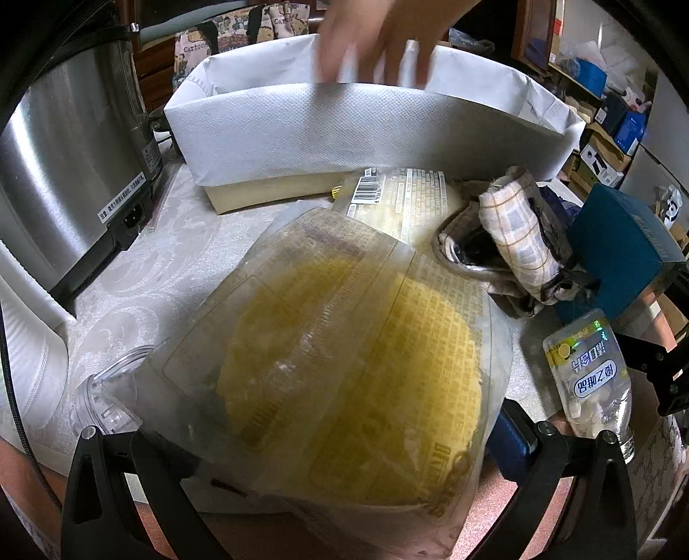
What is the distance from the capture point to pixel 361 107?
0.340ft

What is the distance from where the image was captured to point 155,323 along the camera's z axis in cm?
12.6

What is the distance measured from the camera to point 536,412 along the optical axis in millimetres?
97

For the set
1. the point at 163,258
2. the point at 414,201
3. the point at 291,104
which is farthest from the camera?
the point at 163,258

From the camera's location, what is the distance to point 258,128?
0.109 meters

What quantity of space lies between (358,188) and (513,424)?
0.132 metres

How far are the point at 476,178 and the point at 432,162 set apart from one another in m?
0.035

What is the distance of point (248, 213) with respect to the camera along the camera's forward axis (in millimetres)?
181

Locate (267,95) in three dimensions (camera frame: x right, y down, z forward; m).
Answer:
(-0.037, -0.092, 0.094)

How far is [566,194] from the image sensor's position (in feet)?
0.760

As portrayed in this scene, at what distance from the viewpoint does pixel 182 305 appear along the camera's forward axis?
0.440 feet

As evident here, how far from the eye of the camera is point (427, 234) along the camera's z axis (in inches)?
4.67

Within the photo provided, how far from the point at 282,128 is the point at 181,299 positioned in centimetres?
11.1

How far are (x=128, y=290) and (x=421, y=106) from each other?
0.702 ft

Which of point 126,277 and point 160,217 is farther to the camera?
point 160,217

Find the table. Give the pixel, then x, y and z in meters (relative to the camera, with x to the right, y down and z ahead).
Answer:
[142, 267], at (-0.152, -0.019, 0.152)

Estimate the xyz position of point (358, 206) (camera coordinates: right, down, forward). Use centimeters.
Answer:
(0.5, -4.4, 13.0)

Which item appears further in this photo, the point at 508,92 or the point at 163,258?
the point at 508,92
